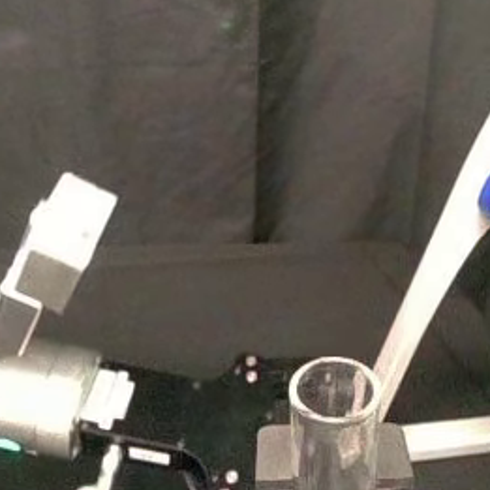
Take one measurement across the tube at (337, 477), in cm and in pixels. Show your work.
True size ~ 1.7 cm
Edge pixels: (295, 477), (374, 477)
Size in the image = 374 - 295 = 79 px
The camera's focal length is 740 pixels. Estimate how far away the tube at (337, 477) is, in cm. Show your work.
Distance from the camera = focal length * true size / size in the image = 740 * 1.7 / 79 = 15.9 cm
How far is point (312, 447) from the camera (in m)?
0.155
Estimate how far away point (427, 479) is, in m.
0.526
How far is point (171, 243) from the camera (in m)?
0.839
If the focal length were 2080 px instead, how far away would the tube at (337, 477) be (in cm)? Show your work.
Distance from the camera = focal length * true size / size in the image = 2080 * 1.7 / 79 = 44.8 cm
